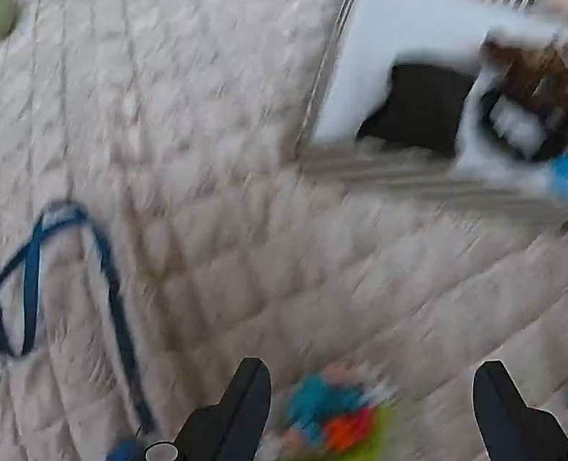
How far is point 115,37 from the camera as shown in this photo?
1.035ft

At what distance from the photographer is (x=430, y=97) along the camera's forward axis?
21.1 centimetres

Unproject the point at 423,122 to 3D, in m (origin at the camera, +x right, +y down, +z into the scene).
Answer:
(0.065, -0.053, 0.203)

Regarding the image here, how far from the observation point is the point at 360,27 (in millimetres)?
308

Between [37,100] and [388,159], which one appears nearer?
[388,159]

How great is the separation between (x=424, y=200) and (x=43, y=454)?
0.229m

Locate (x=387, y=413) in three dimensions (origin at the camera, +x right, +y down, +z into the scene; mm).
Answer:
(41, 76, 172)

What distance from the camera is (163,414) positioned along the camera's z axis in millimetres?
169

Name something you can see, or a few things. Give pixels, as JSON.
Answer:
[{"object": "bracelet", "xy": [333, 428]}]

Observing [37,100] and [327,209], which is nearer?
[327,209]

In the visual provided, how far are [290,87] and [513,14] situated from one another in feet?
0.706

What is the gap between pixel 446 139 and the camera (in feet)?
0.658

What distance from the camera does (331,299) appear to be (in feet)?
0.666

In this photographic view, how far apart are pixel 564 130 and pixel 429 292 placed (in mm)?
152

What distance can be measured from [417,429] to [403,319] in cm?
5.2

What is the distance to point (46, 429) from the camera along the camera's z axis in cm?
17.1

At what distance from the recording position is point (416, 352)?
0.187 m

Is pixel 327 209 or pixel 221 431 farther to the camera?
pixel 327 209
